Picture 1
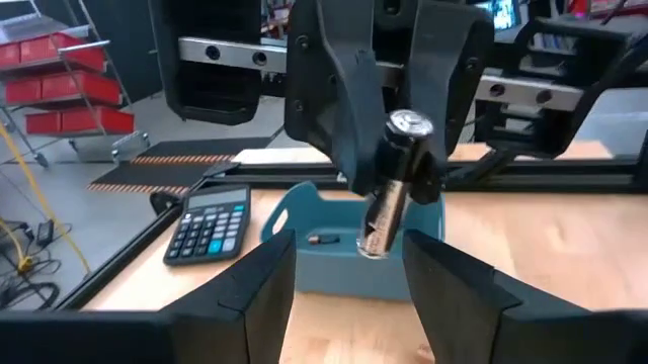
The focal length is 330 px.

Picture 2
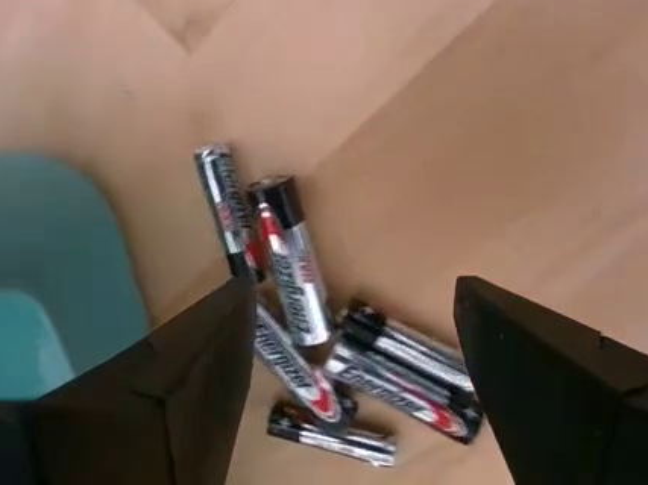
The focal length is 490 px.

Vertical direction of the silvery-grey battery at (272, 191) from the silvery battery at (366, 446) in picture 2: up
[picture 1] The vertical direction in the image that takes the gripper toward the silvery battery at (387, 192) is up.
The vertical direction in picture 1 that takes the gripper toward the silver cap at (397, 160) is up.
